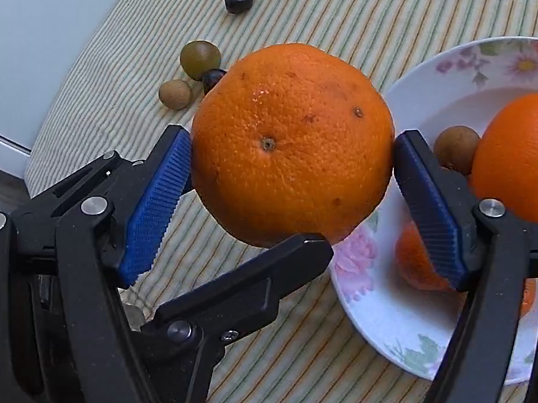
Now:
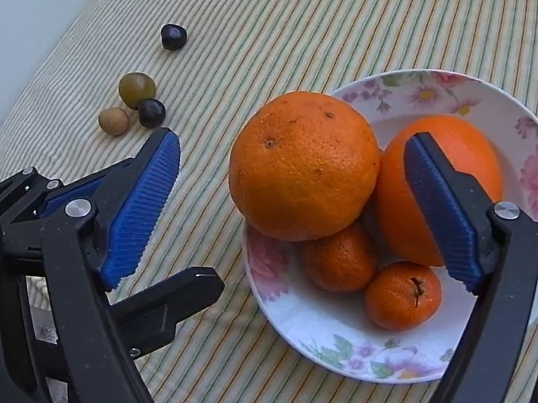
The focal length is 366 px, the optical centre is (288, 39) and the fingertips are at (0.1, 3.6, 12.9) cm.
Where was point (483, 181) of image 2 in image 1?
out of view
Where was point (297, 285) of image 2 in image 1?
[384, 283]
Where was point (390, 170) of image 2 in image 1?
[487, 154]
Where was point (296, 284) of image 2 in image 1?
[383, 281]
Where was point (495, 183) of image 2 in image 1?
out of view
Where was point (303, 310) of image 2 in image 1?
[389, 308]
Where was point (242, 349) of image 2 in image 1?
[314, 345]
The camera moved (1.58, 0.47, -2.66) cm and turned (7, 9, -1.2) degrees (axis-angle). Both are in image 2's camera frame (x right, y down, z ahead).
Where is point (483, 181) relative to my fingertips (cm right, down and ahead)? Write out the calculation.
In image 1: out of view, so can't triangulate
Estimated depth ≈ 13.0 cm
Right of the camera ≈ 8.2 cm
Down from the camera ≈ 6.0 cm
From the fingertips = (right, down, depth) − fingertips = (8.2, 6.0, 13.0) − (0.1, 3.6, 12.9) = (8.1, 2.4, 0.1) cm
Between the fingers? no
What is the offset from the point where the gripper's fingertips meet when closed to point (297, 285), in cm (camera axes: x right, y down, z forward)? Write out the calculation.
In image 1: (384, 283)
Lens distortion: noticeable, but triangulation still works here
With the camera's turn undone = (384, 283) rotated by (-7, -9, 1.2) degrees = (325, 347)
Shift in y = 347 − 285 = 62 px
Pixels from centre = 347 − 39 = 308 px
Depth = (focal length × move down − pixels from centre × move ahead) ÷ shift = (366 × 0.47 − 308 × (-2.66)) ÷ 62 = (172.02 − (-819.28)) ÷ 62 = 991.3 ÷ 62 = 16.0 cm
Right of the camera ≈ 0.5 cm
Down from the camera ≈ 12.9 cm
From the fingertips = (right, down, depth) − fingertips = (0.5, 12.9, 16.0) − (0.1, 3.6, 12.9) = (0.4, 9.3, 3.1) cm
Between the fingers? no
